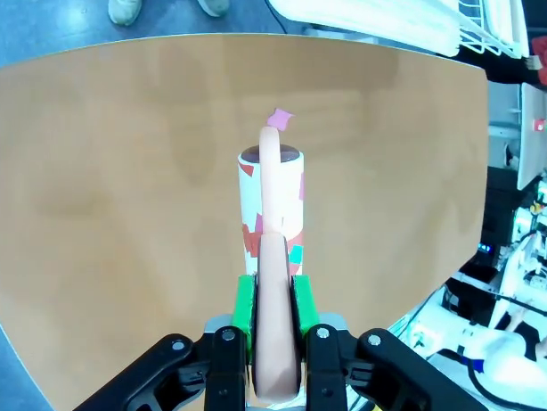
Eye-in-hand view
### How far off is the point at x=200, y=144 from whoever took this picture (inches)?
It's roughly 13.9 inches from the lens.

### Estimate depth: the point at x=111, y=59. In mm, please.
276 millimeters.

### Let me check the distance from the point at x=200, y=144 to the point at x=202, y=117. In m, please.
0.031 meters or so.

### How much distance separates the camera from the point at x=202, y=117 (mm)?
346 millimeters or so.

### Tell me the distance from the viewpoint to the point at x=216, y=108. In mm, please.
Its depth is about 354 millimeters.

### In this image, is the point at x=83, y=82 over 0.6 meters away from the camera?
No.

